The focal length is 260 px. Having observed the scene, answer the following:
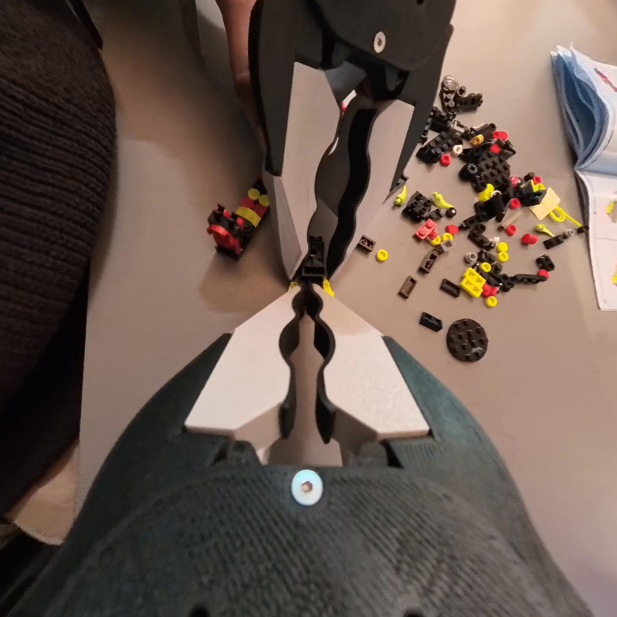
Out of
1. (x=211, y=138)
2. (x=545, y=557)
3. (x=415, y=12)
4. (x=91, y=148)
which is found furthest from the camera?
(x=211, y=138)

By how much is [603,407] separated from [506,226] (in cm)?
16.2

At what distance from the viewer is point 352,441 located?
2.78 inches

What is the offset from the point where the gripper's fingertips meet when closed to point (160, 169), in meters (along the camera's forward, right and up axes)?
(0.020, -0.099, 0.078)

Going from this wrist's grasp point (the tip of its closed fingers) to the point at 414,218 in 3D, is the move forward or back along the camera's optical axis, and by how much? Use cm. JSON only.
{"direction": "forward", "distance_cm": 4.8}

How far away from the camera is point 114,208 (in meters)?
0.163

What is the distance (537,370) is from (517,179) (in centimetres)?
15.9

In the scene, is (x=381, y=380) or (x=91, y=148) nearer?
(x=381, y=380)

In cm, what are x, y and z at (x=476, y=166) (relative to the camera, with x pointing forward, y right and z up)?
(21.9, 14.2, 12.0)

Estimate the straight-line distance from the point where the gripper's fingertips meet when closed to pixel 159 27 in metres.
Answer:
0.223

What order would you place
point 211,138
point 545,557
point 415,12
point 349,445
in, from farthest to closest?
point 211,138 → point 415,12 → point 349,445 → point 545,557

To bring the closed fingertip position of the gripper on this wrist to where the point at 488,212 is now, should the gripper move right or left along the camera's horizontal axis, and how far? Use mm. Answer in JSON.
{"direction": "right", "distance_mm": 147}

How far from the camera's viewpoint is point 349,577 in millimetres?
40

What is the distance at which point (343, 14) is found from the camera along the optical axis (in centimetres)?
9.4

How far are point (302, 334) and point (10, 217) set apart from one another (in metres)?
0.154

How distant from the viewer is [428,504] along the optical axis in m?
0.047

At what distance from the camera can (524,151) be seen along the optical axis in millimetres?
236

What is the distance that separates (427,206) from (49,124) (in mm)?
228

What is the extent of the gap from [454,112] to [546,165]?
0.102 meters

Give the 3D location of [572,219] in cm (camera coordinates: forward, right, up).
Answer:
(22.8, 23.3, 7.8)

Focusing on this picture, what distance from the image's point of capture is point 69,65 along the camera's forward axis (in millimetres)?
141

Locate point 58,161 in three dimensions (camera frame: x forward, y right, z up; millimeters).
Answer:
(126, -122, 72)

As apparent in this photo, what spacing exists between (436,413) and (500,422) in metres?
0.168

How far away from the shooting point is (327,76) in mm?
125

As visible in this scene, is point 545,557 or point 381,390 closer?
point 545,557

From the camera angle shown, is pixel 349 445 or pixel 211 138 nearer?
pixel 349 445

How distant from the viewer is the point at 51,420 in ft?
0.493
